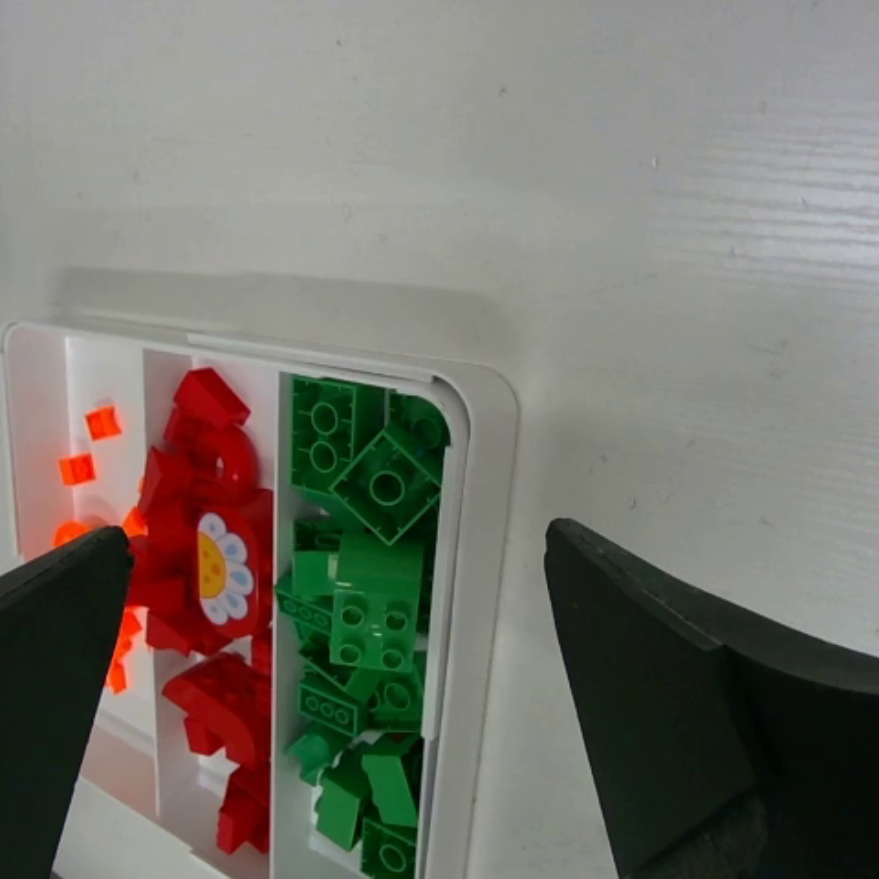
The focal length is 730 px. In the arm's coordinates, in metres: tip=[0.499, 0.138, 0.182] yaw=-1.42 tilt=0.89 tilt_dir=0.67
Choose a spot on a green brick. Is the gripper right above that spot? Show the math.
Green brick: pixel (387, 486)
Spot straight below the gripper: (555, 446)
Offset right in the picture ≈ -0.053 m
Offset up in the picture ≈ -0.013 m
Picture right, in the arm's axes = (cos(yaw), sin(yaw)) = (cos(-1.42), sin(-1.42)) = (0.150, -0.989)
Picture up, in the arm's axes = (-sin(yaw), cos(yaw)) = (0.989, 0.150)
Move = offset right × picture right + offset up × picture up = -0.053 × (0.150, -0.989) + (-0.013) × (0.989, 0.150) = (-0.021, 0.050) m
New position = tip + move = (0.499, 0.138) + (-0.021, 0.050) = (0.478, 0.188) m
Distance to move = √((-0.021)² + 0.050²) = 0.054 m
Lined up (within 0.02 m)? 0.054 ≥ 0.02, so no
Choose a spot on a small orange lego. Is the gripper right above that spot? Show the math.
Small orange lego: pixel (103, 420)
Spot straight below the gripper: (555, 446)
Offset right in the picture ≈ -0.241 m
Offset up in the picture ≈ 0.002 m
Picture right, in the arm's axes = (cos(yaw), sin(yaw)) = (cos(-1.42), sin(-1.42)) = (0.150, -0.989)
Picture up, in the arm's axes = (-sin(yaw), cos(yaw)) = (0.989, 0.150)
Move = offset right × picture right + offset up × picture up = -0.241 × (0.150, -0.989) + 0.002 × (0.989, 0.150) = (-0.034, 0.239) m
New position = tip + move = (0.499, 0.138) + (-0.034, 0.239) = (0.465, 0.377) m
Distance to move = √((-0.034)² + 0.239²) = 0.241 m
Lined up (within 0.02 m)? 0.241 ≥ 0.02, so no
